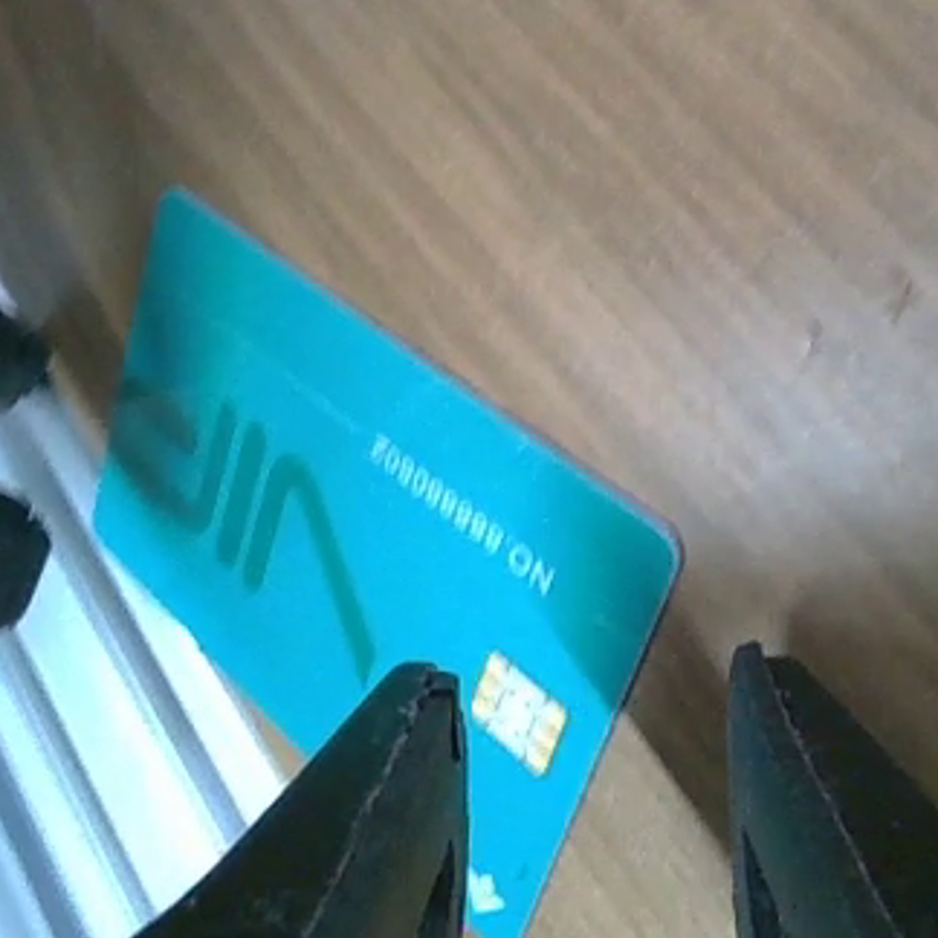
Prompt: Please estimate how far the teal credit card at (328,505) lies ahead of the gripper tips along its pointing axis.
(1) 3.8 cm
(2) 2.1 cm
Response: 1

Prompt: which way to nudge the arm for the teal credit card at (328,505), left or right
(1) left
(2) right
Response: 1

